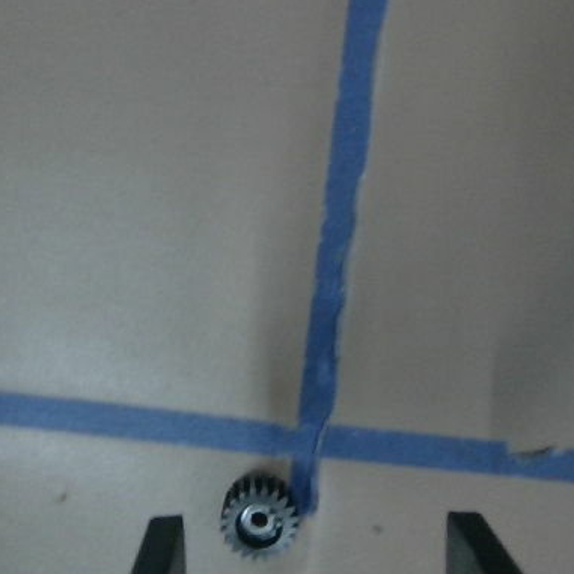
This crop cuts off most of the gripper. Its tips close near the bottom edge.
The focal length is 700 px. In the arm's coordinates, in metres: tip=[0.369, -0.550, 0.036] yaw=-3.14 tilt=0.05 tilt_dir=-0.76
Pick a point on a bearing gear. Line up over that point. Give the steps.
Bearing gear: at (261, 514)
Going straight down, the gripper lands at: (309, 486)
Offset right in the image ≈ -0.014 m
Offset up in the image ≈ -0.006 m
Image right, in the arm's axes = (cos(yaw), sin(yaw)) = (cos(-3.14), sin(-3.14)) = (-1.000, -0.002)
Image up, in the arm's axes = (-sin(yaw), cos(yaw)) = (0.002, -1.000)
Move = offset right × image right + offset up × image up = -0.014 × (-1.000, -0.002) + (-0.006) × (0.002, -1.000) = (0.014, 0.006) m
New position = tip + move = (0.369, -0.550) + (0.014, 0.006) = (0.383, -0.544) m
Length of the move = √(0.014² + 0.006²) = 0.015 m
Lined up to begin with (within 0.02 m)? 0.015 < 0.02, so yes
